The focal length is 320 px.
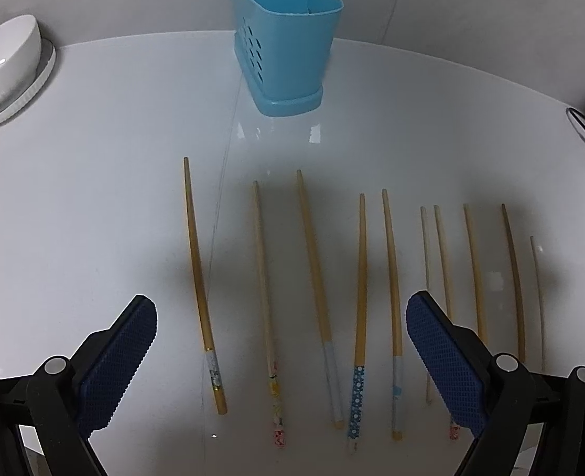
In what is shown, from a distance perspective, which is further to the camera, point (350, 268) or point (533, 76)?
point (533, 76)

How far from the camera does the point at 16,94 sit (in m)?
0.296

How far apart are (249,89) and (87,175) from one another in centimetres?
21.3

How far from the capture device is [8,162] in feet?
0.946

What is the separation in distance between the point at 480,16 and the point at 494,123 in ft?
0.529

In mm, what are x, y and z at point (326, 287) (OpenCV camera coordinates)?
(31, 45, 291)

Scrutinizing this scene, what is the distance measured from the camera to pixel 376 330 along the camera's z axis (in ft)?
0.925

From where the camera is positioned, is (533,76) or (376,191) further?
(533,76)

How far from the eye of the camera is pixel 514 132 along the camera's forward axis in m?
0.376

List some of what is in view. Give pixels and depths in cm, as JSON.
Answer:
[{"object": "blue two-compartment utensil holder", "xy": [284, 31], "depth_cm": 24.2}, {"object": "white table", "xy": [46, 209], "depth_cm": 27.5}]

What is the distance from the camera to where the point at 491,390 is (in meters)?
0.063

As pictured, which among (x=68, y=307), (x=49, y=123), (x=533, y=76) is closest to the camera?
(x=68, y=307)

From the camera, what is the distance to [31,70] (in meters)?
0.289

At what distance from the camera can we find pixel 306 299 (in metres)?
0.286

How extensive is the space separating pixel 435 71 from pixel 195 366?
47.5cm

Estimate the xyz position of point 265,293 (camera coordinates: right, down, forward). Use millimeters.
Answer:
(-23, 49, 282)

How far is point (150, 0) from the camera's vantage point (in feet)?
1.084

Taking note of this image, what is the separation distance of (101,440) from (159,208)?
0.233 metres
